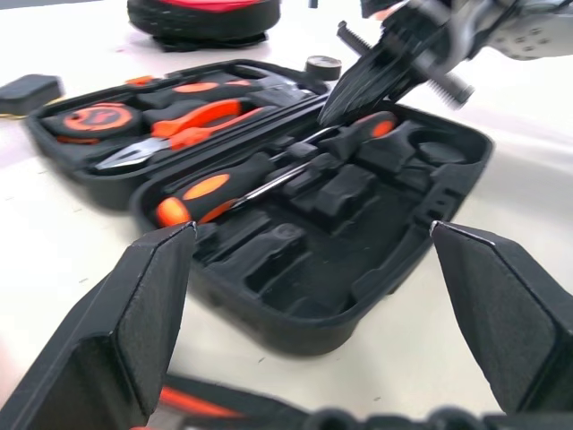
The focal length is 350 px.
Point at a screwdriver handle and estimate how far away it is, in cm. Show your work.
Location: (213, 193)
Endpoints: (206, 176), (226, 211)
Span in pixels = √((226 − 206)² + (211 − 176)²) = 40 px
Physical span ≈ 2.3 cm
Depth = focal length × physical span / span in pixels = 350 × 2.3 / 40 = 20.1 cm
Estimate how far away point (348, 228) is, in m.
0.202
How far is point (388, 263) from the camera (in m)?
0.165
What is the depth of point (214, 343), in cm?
15.4
